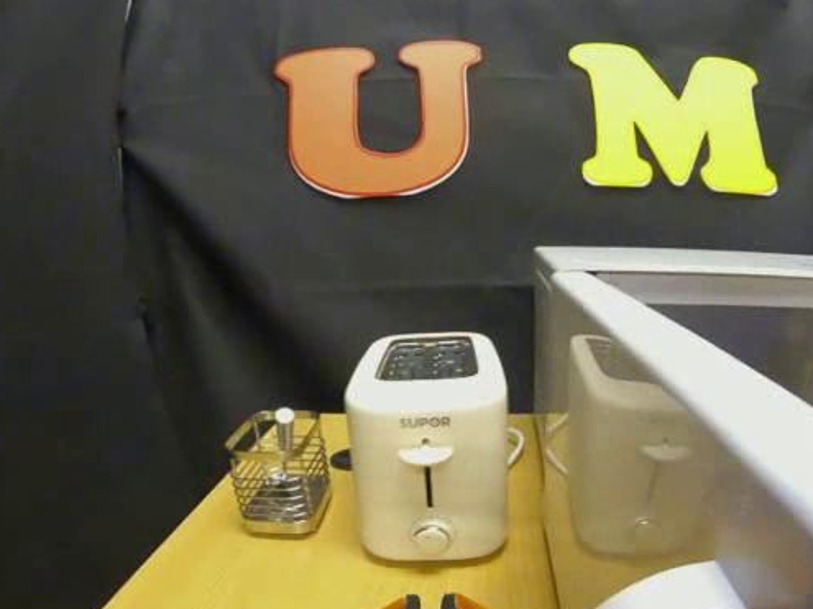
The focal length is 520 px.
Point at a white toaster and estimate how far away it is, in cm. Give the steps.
Location: (426, 401)
Opposite edges: (350, 449), (507, 444)
Size in the image = √((507 − 350)² + (449 − 444)²) = 157 px
True size ≈ 11.2 cm
Distance from the camera = focal length × true size / size in the image = 520 × 11.2 / 157 = 37.1 cm
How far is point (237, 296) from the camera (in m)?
0.726
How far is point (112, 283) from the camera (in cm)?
63.0
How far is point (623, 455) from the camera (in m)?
0.191
